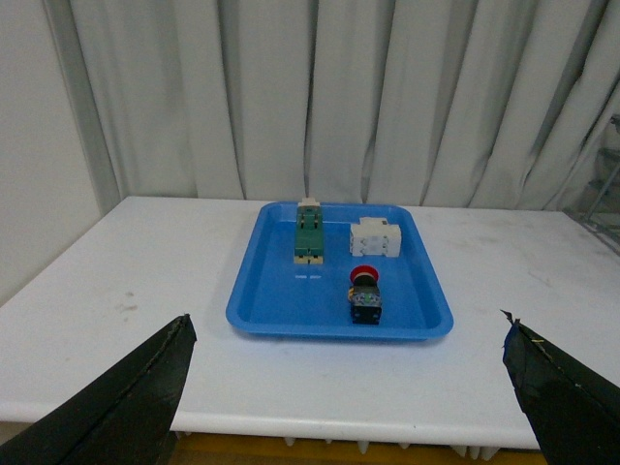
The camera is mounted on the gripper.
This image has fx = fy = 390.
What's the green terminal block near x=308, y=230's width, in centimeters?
4.2 centimeters

